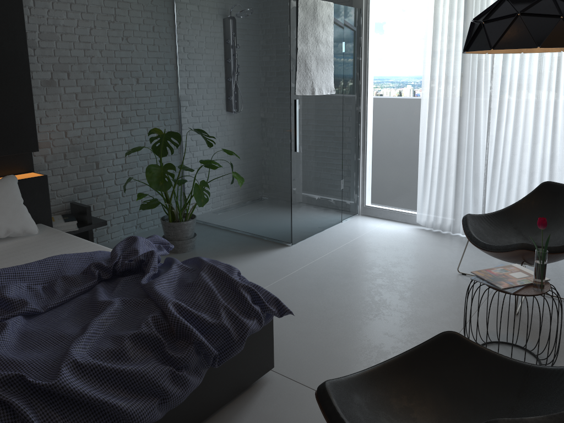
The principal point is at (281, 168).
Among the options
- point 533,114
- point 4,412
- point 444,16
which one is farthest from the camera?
point 444,16

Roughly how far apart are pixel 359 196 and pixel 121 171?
2397 mm

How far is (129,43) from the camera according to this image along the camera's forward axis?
4371 millimetres

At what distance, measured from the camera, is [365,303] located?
3176mm

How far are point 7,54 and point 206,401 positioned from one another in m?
2.74

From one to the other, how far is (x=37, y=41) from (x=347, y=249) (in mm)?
2989

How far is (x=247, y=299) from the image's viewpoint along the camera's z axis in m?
2.06

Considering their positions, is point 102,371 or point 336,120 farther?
point 336,120

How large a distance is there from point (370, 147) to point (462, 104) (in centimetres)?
109

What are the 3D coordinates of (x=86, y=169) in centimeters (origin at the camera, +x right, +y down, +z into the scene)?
(-167, 2, 417)

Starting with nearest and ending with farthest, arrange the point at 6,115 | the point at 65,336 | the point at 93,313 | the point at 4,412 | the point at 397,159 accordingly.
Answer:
the point at 4,412 < the point at 65,336 < the point at 93,313 < the point at 6,115 < the point at 397,159

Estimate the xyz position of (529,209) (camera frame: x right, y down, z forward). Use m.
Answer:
(1.81, 0.30, 3.56)

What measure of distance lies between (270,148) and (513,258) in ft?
6.85

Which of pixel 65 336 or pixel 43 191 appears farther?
pixel 43 191

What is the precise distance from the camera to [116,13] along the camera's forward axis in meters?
4.24

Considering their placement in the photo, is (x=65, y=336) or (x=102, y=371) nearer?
(x=102, y=371)

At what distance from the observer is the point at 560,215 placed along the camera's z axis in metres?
3.40

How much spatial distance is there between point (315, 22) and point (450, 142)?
5.29ft

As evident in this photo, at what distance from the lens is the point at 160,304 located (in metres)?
1.88

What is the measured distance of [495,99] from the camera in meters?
4.12

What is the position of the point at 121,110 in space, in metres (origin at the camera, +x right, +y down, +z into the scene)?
(-1.44, -0.52, 4.38)

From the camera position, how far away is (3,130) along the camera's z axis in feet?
11.3

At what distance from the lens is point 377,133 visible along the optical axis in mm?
4970
